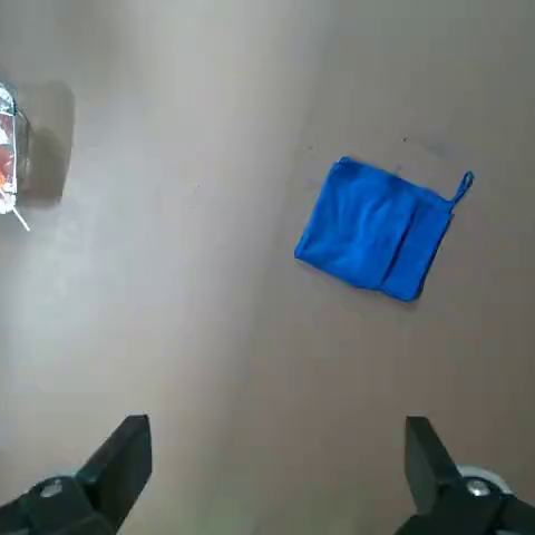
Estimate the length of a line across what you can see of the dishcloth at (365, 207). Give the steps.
True span ~ 17.3 cm
Edges: (321, 186), (440, 242)
Apparent span = sqrt((440 - 321)**2 + (242 - 186)**2) = 132 px
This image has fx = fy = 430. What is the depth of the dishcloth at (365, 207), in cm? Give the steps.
Depth = focal length * true span / apparent span = 430 * 17.3 / 132 = 56.4 cm
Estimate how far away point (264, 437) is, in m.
0.624
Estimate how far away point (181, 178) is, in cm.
57.1
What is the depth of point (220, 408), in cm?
61.9
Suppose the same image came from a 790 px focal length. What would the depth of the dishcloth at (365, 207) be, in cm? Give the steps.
Depth = focal length * true span / apparent span = 790 * 17.3 / 132 = 103.5 cm
